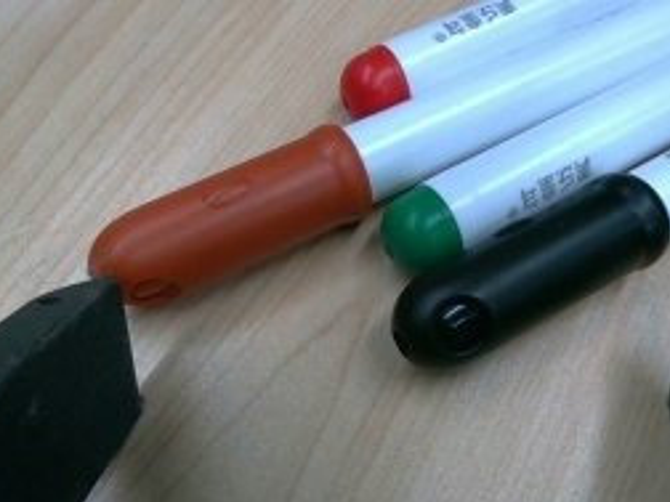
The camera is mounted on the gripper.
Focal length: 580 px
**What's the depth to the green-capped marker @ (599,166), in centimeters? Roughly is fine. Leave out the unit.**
10

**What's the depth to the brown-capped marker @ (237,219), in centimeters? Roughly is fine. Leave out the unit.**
9

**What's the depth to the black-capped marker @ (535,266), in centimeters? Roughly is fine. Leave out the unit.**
9

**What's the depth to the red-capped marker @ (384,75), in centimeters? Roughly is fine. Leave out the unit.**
11

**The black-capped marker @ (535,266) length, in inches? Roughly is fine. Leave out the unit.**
2

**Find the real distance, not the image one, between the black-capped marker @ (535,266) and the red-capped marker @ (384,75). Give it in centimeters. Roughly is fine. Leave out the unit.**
5

